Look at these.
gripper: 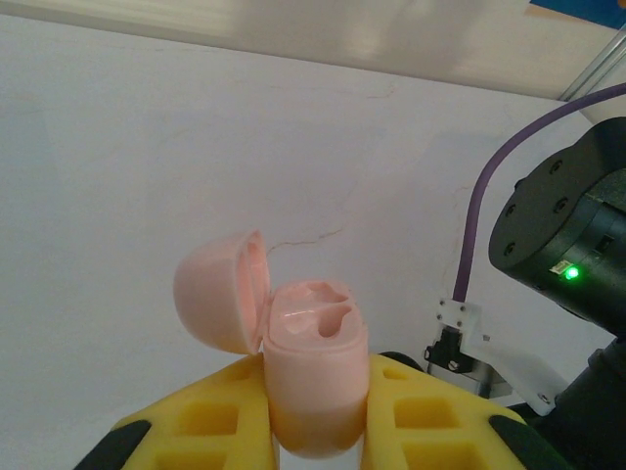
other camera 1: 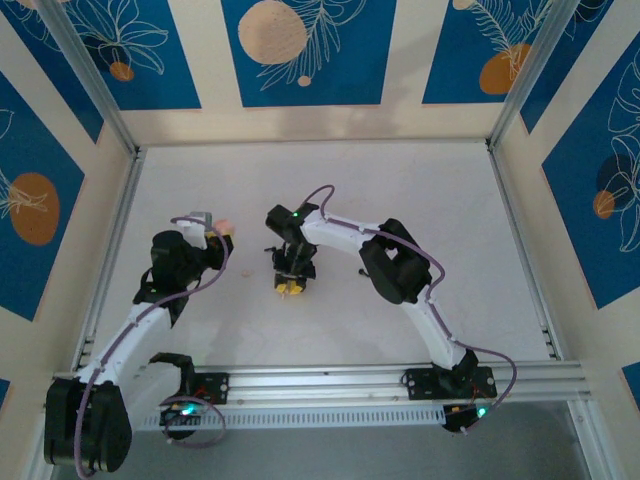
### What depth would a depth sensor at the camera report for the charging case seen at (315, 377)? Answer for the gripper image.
approx. 6.5 cm

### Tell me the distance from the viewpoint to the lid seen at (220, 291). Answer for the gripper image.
approx. 6.9 cm

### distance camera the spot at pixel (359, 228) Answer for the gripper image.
approx. 34.9 cm

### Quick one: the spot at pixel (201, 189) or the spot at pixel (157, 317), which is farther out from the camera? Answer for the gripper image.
the spot at pixel (201, 189)

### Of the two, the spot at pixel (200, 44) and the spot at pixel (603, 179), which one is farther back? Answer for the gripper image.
the spot at pixel (200, 44)

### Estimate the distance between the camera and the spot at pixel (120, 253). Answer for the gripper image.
approx. 26.0 cm

